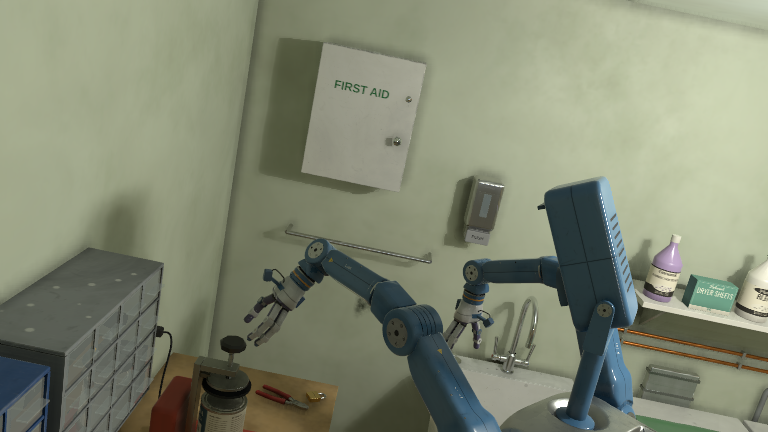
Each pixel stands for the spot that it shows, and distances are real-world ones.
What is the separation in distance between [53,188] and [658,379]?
233.6cm

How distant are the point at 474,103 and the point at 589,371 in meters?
1.330

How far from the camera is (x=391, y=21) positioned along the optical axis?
2.344 m

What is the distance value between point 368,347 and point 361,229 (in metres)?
0.503

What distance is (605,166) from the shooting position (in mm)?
2447

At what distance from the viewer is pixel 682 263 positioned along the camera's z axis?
253.3cm

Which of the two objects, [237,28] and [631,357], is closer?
[237,28]

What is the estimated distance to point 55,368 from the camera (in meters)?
0.980

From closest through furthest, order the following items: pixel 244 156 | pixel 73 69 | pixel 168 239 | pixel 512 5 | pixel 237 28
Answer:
pixel 73 69 < pixel 168 239 < pixel 237 28 < pixel 512 5 < pixel 244 156

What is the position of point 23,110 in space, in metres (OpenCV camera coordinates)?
(-0.558, -0.163, 1.019)

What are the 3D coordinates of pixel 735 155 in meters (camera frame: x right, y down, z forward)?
(1.289, -0.222, 2.414)

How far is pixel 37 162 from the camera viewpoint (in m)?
1.091

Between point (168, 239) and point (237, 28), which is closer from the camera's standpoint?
point (168, 239)

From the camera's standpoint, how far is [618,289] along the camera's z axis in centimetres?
119.8

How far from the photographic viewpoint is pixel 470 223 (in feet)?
7.975

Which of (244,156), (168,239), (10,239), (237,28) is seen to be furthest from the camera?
(244,156)

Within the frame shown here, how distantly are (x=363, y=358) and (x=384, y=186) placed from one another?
77.8 cm

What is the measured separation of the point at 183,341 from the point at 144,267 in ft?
3.450

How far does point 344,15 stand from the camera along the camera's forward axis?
7.695 feet

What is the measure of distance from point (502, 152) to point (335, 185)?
0.640 meters

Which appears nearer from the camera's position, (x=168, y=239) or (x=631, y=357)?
(x=168, y=239)

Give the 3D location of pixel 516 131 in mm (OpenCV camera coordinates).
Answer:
(488, -311, 2427)

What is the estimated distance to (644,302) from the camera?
231.7 cm
